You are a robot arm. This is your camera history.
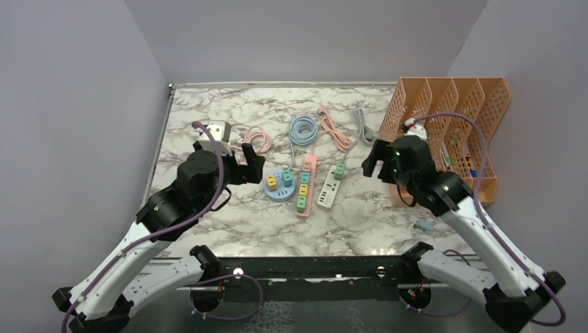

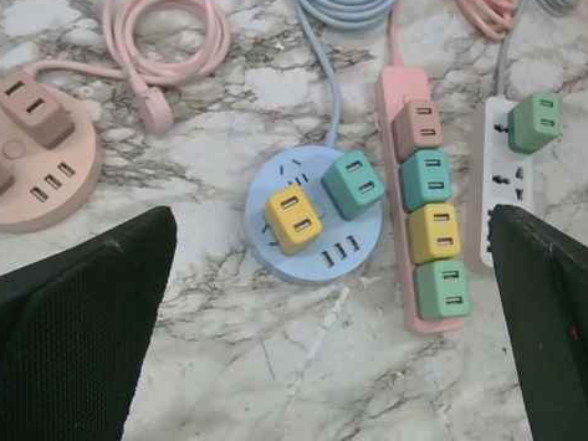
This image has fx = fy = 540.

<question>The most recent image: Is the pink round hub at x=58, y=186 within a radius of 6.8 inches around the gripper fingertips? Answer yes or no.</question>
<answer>no</answer>
